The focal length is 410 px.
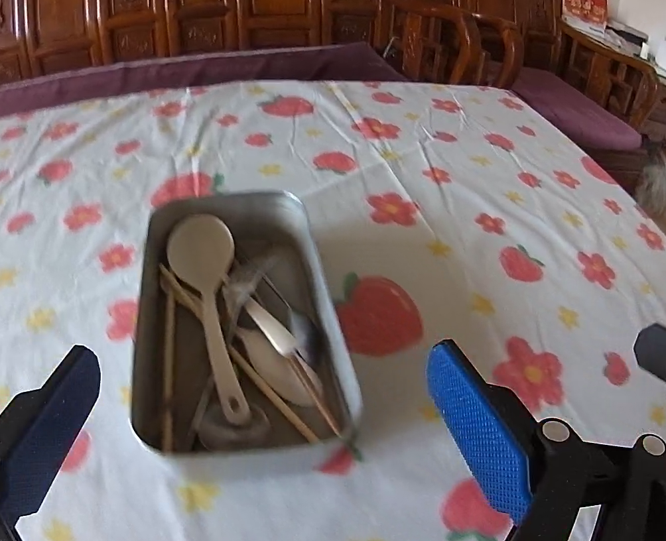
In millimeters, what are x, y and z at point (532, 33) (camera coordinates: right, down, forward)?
(836, -888, 1273)

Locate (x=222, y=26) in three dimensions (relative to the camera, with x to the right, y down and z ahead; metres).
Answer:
(-0.316, -0.747, 1.053)

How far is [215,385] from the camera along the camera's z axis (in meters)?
0.252

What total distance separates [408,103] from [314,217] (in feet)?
1.137

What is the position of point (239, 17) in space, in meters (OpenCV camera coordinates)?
(-0.261, -0.771, 1.049)

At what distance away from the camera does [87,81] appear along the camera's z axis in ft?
2.915

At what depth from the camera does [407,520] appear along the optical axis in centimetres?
21.1

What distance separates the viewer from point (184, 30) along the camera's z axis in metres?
1.033

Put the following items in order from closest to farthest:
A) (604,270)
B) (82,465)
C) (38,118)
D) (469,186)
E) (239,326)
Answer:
(82,465) < (239,326) < (604,270) < (469,186) < (38,118)

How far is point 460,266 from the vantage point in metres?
0.366

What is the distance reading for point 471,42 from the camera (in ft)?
2.382

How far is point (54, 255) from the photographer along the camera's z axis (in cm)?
31.7

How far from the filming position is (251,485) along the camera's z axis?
0.216 metres

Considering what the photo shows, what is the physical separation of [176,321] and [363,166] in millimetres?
287

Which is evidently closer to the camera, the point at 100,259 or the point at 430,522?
the point at 430,522

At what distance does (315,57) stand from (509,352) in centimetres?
101.7

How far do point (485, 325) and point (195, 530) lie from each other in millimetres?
261

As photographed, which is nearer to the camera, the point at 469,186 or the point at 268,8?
the point at 469,186

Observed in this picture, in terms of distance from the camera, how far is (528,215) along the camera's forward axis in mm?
436

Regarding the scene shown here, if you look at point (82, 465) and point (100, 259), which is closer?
point (82, 465)

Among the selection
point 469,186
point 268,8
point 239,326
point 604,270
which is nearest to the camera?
point 239,326

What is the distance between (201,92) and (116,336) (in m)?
0.463

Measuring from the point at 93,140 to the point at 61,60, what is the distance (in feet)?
2.859
